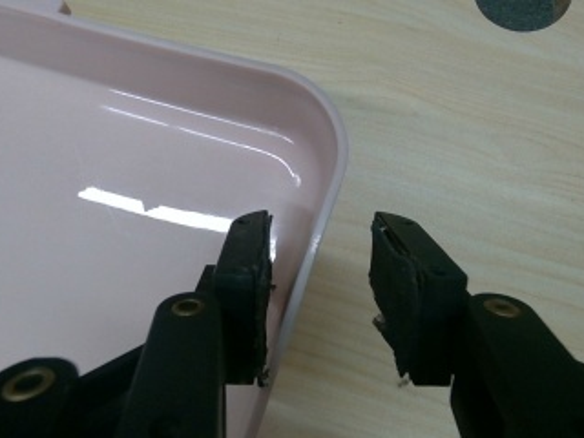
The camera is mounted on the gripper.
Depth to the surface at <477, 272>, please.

7 inches

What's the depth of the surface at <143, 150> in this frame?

8 inches

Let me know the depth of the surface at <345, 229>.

8 inches

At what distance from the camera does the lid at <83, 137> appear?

8 inches

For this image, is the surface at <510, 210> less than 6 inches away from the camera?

no

